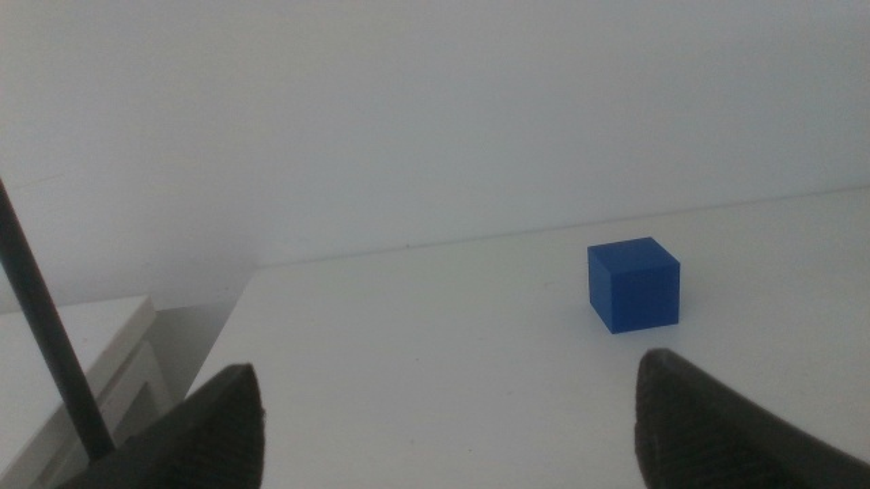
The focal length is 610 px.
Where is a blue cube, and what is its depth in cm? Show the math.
Location: (632, 265)
Edge pixels: (590, 292), (678, 277)
Span in pixels = √((678 − 590)² + (292 − 277)²) = 89 px
True span ≈ 6.3 cm
Distance = focal length × true span ÷ span in pixels = 610 × 6.3 ÷ 89 = 43.2 cm
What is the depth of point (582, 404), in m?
0.377
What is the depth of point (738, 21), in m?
0.560
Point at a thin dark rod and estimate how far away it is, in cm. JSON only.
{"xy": [25, 284], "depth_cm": 36.7}
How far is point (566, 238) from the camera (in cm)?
60.4
